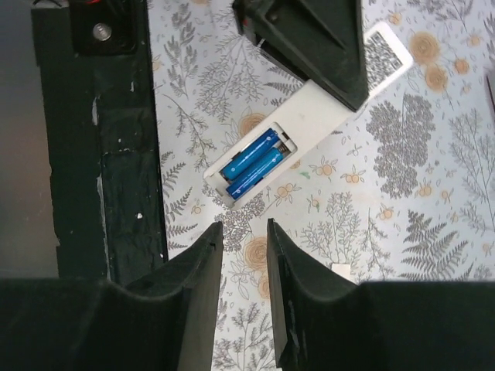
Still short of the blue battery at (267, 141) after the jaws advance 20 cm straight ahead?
no
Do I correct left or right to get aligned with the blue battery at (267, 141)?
right
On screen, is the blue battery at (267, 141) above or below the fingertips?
above
